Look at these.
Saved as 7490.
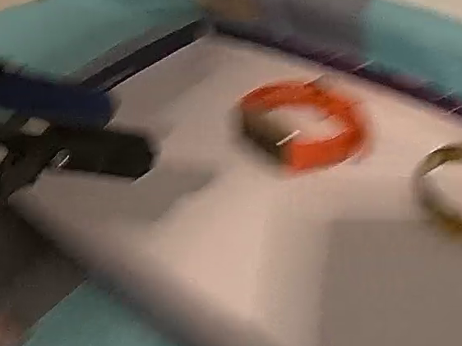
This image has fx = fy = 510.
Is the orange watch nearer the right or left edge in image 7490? Right
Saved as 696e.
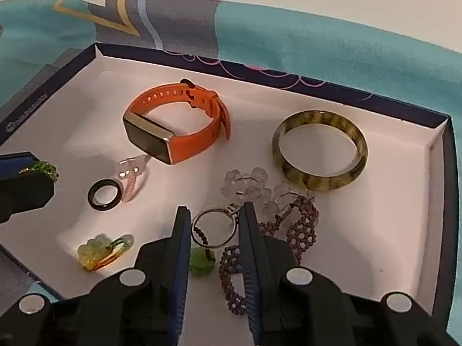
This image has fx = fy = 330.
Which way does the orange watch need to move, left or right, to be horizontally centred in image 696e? Right
